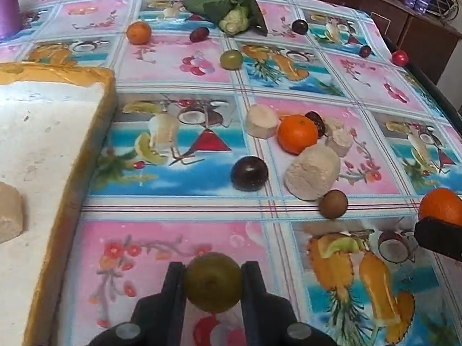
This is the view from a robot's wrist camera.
Turn the image a quarter turn counterclockwise. Which of the leafy cauliflower or the brown round fruit at pixel (333, 204) would then be further right?
The brown round fruit
To tow the dark plum over to the brown round fruit at pixel (333, 204), which way should the robot drag it, left or right?
Right
If the dark plum shifted slightly right in the frame, would the horizontal distance between the dark plum and the brown round fruit at pixel (333, 204) shrink?
Yes
Suppose we store range-from-camera for the brown round fruit at pixel (333, 204) and the leafy cauliflower. Which gets the minimum of the two ranges, the brown round fruit at pixel (333, 204) or the leafy cauliflower?
The brown round fruit
Suppose a person claims the dark plum is farther from the lens than the leafy cauliflower. Is that person wrong or right?
Wrong
Which statement about distance from the camera is true: the small green fruit at pixel (212, 282) is nearer or the dark plum is nearer?
The small green fruit is nearer
